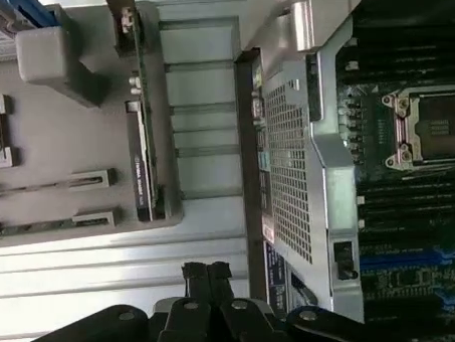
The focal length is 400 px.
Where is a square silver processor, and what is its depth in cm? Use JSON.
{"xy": [440, 121], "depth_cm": 35.5}
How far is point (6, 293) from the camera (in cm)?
36.5
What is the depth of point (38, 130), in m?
0.353
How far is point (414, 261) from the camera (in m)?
0.359
